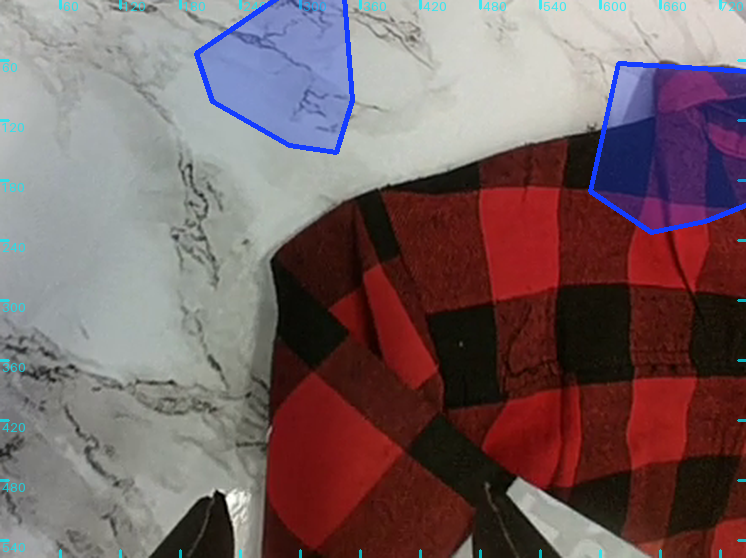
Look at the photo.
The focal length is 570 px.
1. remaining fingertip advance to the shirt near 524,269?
110 mm
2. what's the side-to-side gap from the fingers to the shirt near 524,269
right 61 mm
